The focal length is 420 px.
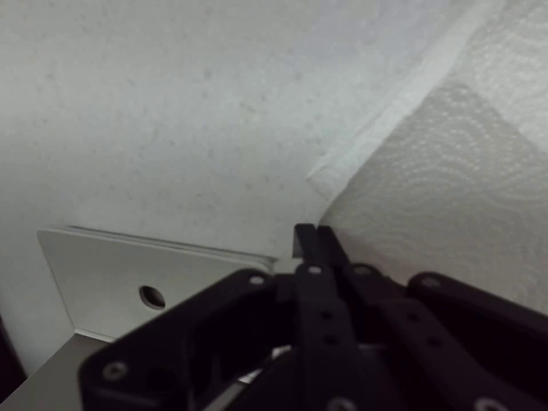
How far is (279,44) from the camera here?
0.645 ft

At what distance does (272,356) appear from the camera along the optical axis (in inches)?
4.93

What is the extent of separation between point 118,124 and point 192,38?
0.076m

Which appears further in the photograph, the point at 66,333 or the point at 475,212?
the point at 66,333

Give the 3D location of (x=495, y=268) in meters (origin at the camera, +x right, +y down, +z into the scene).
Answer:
(0.104, 0.030, 0.208)

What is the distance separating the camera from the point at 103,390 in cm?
7.7

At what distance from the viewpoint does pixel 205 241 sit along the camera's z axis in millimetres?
267

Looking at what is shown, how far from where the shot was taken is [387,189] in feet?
0.684

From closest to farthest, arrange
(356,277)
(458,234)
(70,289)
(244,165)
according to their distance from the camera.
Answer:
(356,277) < (458,234) < (244,165) < (70,289)

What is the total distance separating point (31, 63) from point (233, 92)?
0.141m

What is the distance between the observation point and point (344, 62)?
19.1 cm

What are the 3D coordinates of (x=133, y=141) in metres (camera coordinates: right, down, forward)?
(-0.086, -0.039, 0.252)

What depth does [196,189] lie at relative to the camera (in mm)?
251

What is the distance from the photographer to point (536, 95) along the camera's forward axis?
0.566 ft

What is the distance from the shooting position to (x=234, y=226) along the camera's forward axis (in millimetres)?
254

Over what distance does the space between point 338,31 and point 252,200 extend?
100 millimetres

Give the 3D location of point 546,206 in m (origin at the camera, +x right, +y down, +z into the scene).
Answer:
(0.115, 0.000, 0.188)

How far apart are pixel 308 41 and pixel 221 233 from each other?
124mm

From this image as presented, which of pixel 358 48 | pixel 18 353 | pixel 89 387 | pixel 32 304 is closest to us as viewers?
pixel 89 387

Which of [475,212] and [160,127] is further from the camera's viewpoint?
[160,127]

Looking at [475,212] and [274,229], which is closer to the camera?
[475,212]

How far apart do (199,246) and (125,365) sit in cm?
18.2

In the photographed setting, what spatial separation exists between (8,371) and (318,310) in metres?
0.487
